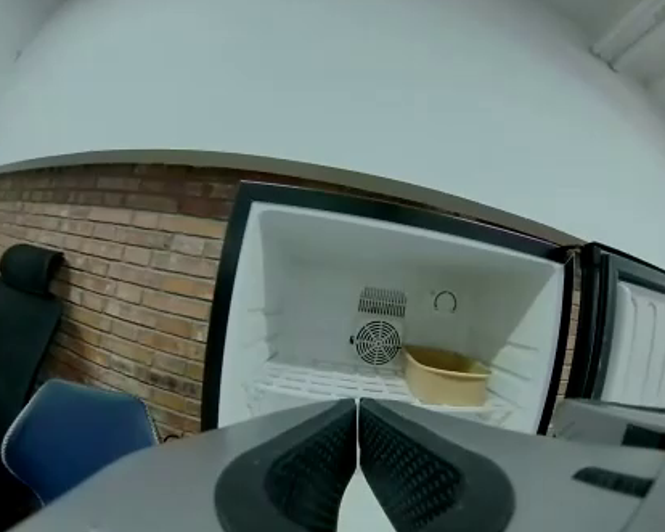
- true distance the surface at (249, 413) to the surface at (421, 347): 32.1 cm
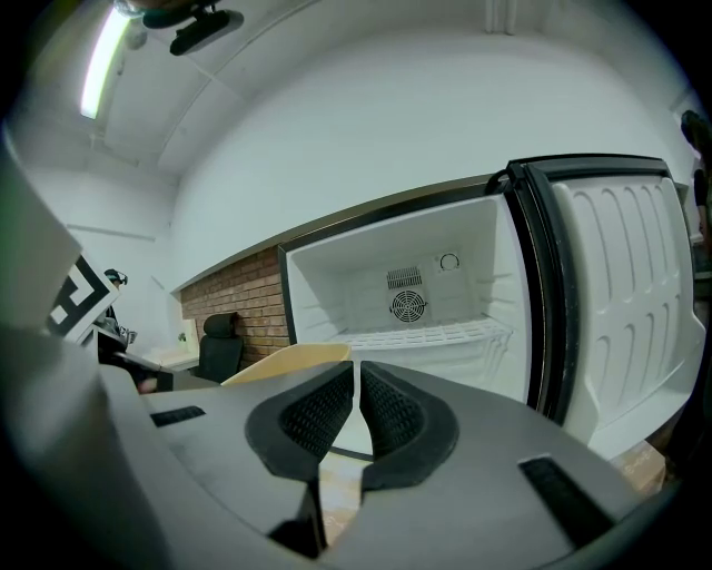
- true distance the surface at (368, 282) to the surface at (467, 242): 28.2 cm
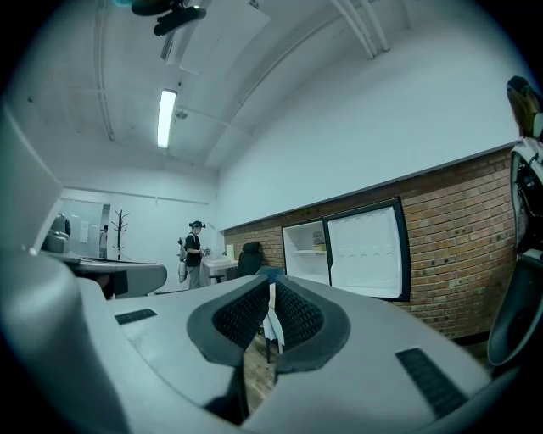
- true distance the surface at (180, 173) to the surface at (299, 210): 314.0 cm
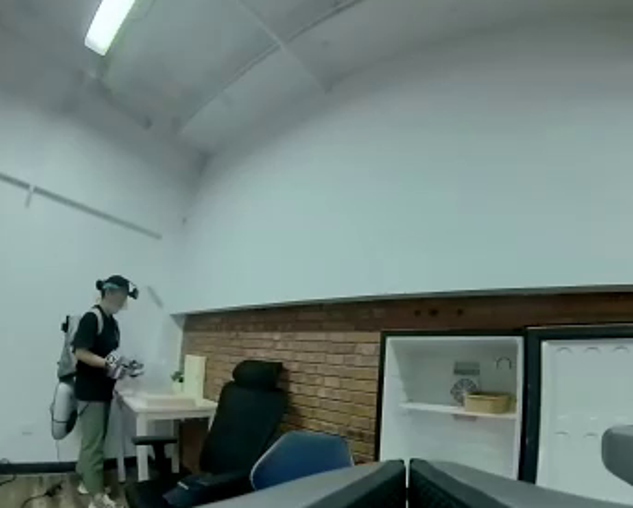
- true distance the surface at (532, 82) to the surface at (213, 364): 282.0 cm
